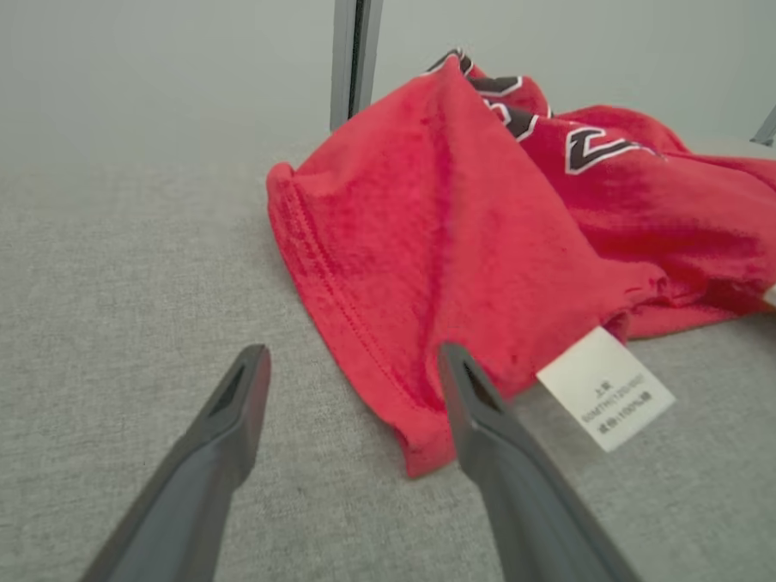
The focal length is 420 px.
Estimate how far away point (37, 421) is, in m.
0.139
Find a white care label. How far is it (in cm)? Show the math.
Position in the image: (599, 381)
Edge pixels: (569, 348), (642, 426)
Size in the image = √((642 - 569)² + (426 - 348)²) = 107 px
True size ≈ 3.1 cm
Distance from the camera = focal length × true size / size in the image = 420 × 3.1 / 107 = 12.2 cm
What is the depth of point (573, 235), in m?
0.170
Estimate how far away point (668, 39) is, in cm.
73.4
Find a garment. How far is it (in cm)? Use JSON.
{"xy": [488, 237], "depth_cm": 17.7}
